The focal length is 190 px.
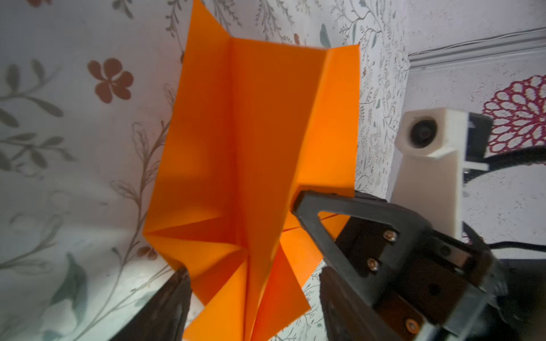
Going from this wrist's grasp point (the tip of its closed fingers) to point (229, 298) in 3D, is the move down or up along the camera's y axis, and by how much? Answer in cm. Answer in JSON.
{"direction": "down", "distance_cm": 1.8}

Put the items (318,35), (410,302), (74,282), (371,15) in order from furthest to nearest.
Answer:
(371,15), (318,35), (410,302), (74,282)

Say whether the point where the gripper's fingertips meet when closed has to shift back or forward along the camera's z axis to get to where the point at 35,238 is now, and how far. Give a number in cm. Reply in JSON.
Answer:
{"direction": "back", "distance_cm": 2.1}

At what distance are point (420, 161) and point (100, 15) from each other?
208mm

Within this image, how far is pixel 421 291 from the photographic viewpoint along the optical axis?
11.4cm

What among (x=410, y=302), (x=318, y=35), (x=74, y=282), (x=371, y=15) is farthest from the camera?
(x=371, y=15)

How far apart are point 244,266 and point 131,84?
4.21 inches

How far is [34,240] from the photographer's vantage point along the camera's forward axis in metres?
0.073

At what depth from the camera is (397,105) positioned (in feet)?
1.773

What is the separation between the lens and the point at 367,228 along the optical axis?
13.7 centimetres

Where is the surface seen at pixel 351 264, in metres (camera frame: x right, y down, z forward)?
(0.062, 0.059, 0.125)

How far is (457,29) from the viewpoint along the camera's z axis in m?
0.491

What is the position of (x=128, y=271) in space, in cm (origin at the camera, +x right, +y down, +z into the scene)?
(-6.6, 5.0, 9.8)

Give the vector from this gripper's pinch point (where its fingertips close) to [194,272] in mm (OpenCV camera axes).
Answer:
(-34, 4, 13)

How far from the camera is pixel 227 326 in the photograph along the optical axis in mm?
111

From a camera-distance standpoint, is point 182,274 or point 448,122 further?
point 448,122

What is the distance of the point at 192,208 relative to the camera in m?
0.115

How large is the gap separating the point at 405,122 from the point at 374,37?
0.253m

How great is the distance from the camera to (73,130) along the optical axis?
7.6 centimetres

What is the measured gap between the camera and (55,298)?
0.259 feet

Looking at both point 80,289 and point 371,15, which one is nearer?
point 80,289

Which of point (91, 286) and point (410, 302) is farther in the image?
point (410, 302)

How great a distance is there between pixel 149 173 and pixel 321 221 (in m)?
0.106

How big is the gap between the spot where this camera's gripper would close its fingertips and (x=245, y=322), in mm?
47

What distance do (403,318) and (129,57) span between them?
193mm

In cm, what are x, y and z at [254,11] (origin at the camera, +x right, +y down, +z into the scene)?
(-0.1, -10.2, 13.2)

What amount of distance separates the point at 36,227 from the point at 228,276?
0.277ft
